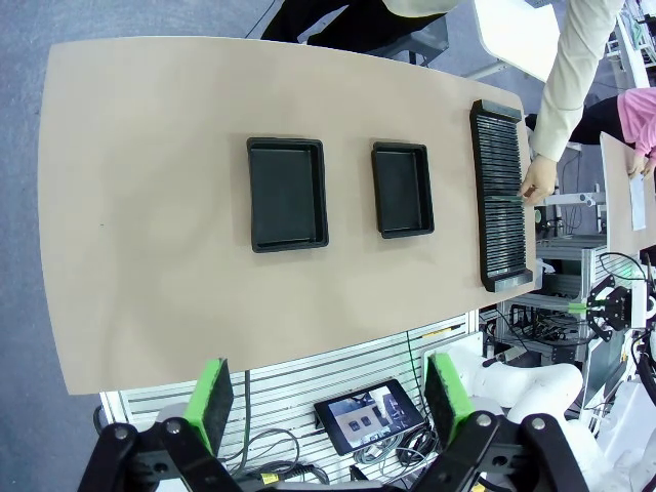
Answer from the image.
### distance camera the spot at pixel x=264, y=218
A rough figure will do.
Its depth is about 626 mm.

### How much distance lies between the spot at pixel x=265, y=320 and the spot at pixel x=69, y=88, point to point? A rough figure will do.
Close to 530 mm.

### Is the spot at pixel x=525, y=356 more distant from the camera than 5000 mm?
no

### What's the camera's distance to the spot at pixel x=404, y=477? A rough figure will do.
Maybe 988 mm.

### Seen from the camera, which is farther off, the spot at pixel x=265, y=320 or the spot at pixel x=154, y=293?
Probably the spot at pixel x=265, y=320.

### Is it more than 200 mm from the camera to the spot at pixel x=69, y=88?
yes

